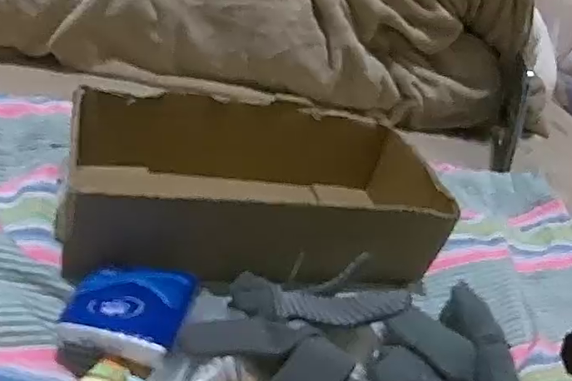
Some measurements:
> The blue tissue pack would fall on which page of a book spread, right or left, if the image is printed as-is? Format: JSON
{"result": "left"}
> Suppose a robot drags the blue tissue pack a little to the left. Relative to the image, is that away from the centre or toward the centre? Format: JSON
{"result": "away from the centre"}
